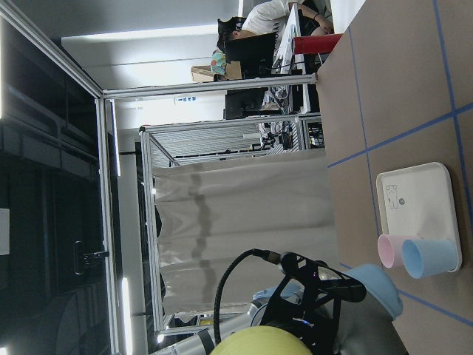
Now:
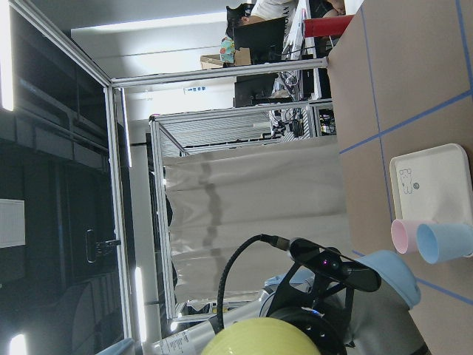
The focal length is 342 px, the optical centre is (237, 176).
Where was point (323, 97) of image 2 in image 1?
[312, 111]
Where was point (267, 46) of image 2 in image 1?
[257, 60]
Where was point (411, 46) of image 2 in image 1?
[396, 68]
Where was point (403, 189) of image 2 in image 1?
[389, 204]
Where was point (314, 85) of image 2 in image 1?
[303, 99]
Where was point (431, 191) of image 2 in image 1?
[416, 207]
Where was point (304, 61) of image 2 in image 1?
[293, 77]
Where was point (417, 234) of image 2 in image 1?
[403, 250]
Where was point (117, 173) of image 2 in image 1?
[106, 183]
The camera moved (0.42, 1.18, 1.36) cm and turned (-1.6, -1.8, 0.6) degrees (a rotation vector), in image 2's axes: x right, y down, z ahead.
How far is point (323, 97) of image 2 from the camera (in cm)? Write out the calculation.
Same point in image 1: (312, 111)
Lens distortion: small
Corrected for the turn = (312, 111) rotated by (1.6, 1.8, -0.6) degrees = (323, 100)
Shift in y = 100 − 97 = 3 px, too small to triangulate
Depth ≈ 200.5 cm
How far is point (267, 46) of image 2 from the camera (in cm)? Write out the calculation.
Same point in image 1: (257, 60)
Lens distortion: small
Corrected for the turn = (257, 60) rotated by (1.6, 1.8, -0.6) degrees = (267, 49)
Shift in y = 49 − 46 = 3 px, too small to triangulate
Depth ≈ 221.6 cm
